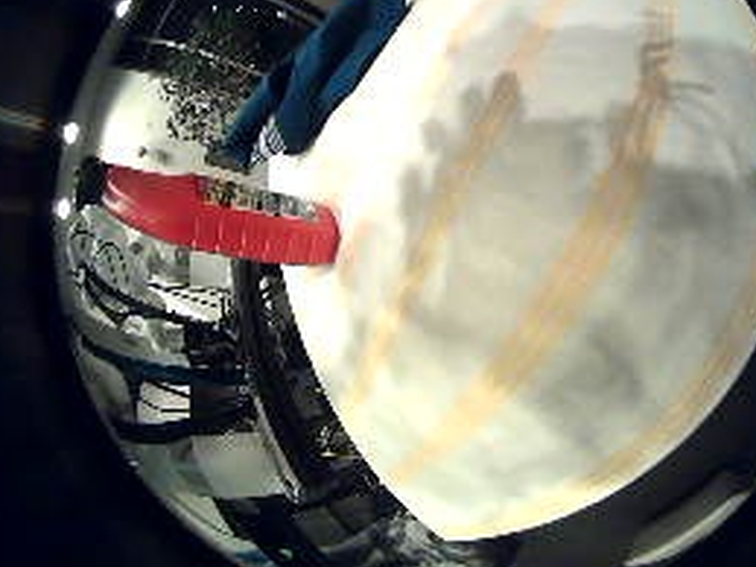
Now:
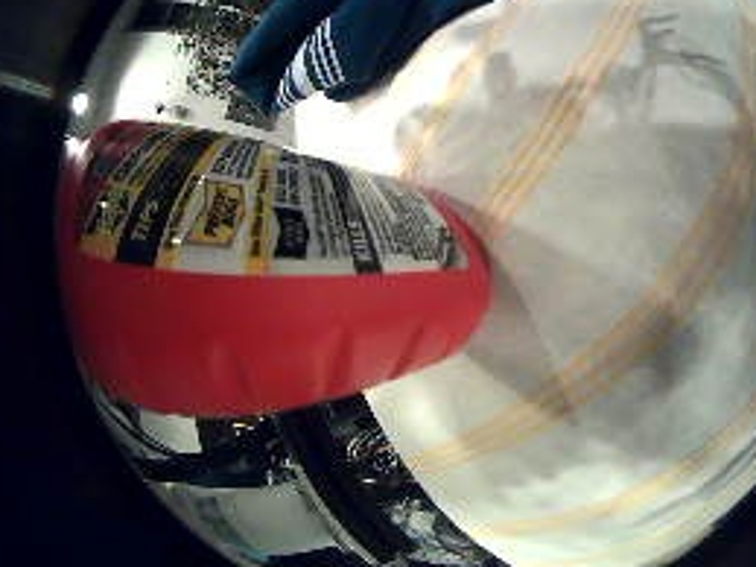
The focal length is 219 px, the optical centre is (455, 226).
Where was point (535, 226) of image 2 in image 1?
[341, 205]
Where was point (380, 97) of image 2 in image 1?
[310, 154]
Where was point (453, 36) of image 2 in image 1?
[336, 116]
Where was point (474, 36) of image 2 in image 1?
[342, 117]
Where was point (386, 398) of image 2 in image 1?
[306, 322]
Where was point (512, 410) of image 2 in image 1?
[336, 290]
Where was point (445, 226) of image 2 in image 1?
[312, 210]
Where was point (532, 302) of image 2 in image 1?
[339, 235]
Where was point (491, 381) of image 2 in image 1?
[331, 278]
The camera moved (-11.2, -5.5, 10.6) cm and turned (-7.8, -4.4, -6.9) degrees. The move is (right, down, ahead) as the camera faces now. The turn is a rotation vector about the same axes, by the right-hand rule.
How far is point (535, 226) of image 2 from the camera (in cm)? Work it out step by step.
Match in image 1: (341, 205)
Lens distortion: too large to triangulate
Estimated depth ≈ 7.8 cm
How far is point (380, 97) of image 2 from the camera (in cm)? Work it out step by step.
Match in image 1: (310, 154)
Lens distortion: too large to triangulate
Estimated depth ≈ 16.9 cm
